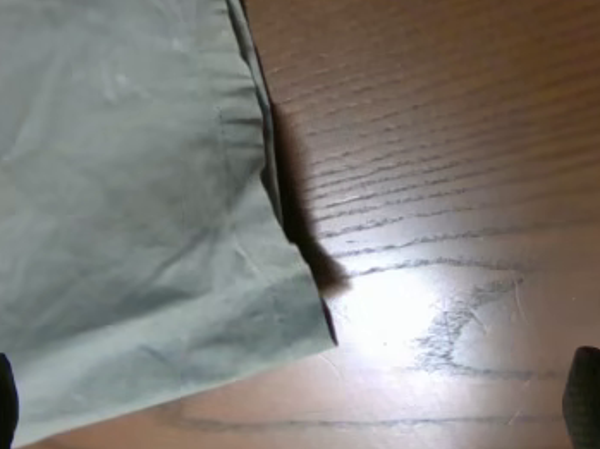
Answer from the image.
After a 82 mm push forward along its pointing axis, is the end effector still shy of the cloth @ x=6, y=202? Answer: Yes.
Relative to my fingertips, how far to the side is the cloth, in millimeters? Answer: Left: 135 mm.
